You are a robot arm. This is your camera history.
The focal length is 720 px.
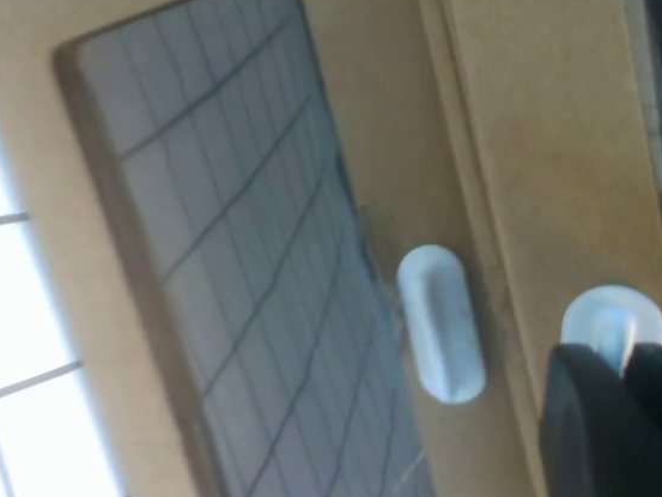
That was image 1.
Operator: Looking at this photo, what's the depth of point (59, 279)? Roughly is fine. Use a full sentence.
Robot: The range from the camera to point (59, 279) is 9 inches.
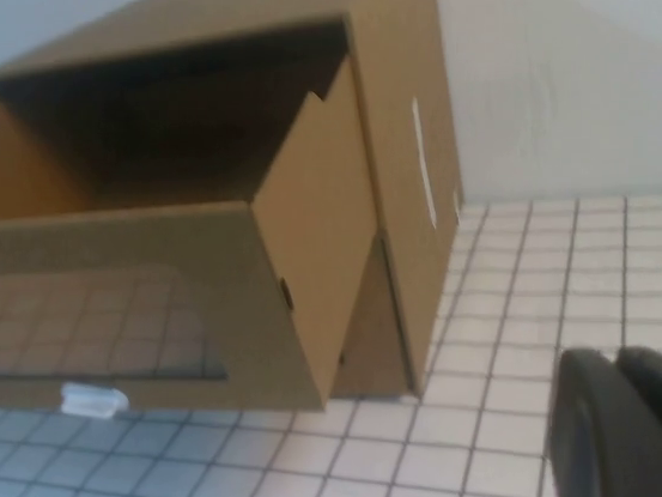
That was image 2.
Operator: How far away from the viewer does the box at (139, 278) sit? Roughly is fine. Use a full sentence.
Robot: The camera sees the box at (139, 278) at a depth of 14 inches.
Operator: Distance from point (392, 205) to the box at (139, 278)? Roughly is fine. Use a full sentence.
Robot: Point (392, 205) lies at a distance from the box at (139, 278) of about 8 inches.
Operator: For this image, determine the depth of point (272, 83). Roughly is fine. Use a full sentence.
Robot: The distance from the camera to point (272, 83) comes out to 25 inches.
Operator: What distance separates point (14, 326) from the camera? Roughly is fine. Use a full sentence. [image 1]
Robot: Looking through the camera, point (14, 326) is about 9 inches away.
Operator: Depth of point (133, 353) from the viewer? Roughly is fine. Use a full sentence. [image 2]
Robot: The depth of point (133, 353) is 15 inches.
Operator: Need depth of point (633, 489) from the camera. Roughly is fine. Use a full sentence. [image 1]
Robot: In camera coordinates, point (633, 489) has a depth of 3 inches.
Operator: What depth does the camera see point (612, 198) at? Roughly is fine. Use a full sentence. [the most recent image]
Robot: The z-distance from the camera to point (612, 198) is 30 inches.
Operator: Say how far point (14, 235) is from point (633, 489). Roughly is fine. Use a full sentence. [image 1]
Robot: The actual distance between point (14, 235) and point (633, 489) is close to 8 inches.
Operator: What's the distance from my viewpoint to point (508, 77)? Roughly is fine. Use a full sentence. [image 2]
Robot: The z-distance from the camera to point (508, 77) is 29 inches.
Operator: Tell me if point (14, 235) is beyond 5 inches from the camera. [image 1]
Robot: yes
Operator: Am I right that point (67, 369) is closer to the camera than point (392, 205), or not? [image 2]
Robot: yes
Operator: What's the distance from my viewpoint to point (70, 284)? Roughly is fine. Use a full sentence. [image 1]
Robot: The camera is separated from point (70, 284) by 9 inches.
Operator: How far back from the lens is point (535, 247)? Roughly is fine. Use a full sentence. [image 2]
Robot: Along the camera's viewing axis, point (535, 247) is 28 inches out.
